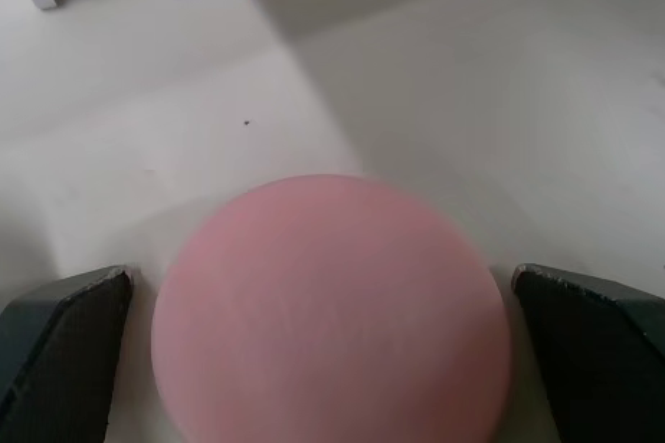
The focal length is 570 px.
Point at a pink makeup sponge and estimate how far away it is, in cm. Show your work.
Pixel: (333, 335)
Opposite edges: (153, 349), (510, 349)
Apparent size = 510 − 153 = 357 px
Actual size ≈ 5.1 cm
Depth = focal length × actual size ÷ apparent size = 570 × 5.1 ÷ 357 = 8.1 cm
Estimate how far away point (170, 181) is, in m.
0.11
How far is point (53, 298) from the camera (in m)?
0.08
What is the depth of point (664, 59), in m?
0.12
